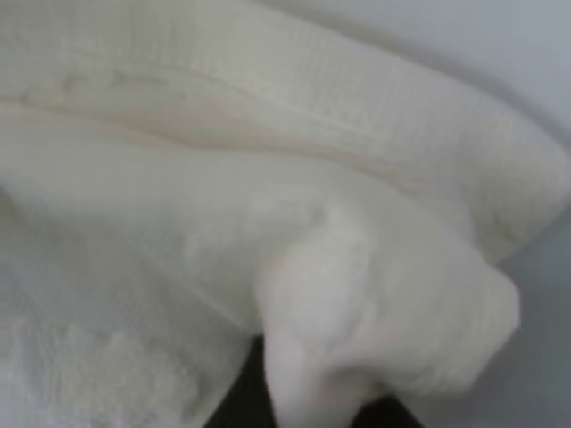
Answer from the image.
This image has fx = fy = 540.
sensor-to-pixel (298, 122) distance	9.0 cm
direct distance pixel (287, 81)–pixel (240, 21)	1.3 cm
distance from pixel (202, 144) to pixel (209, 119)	0.5 cm
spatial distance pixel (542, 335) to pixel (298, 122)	6.1 cm
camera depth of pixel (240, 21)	9.0 cm
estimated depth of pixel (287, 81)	9.0 cm
